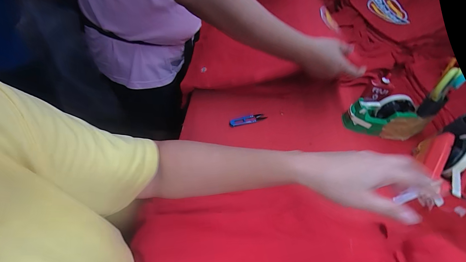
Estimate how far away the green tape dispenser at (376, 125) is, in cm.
54.4
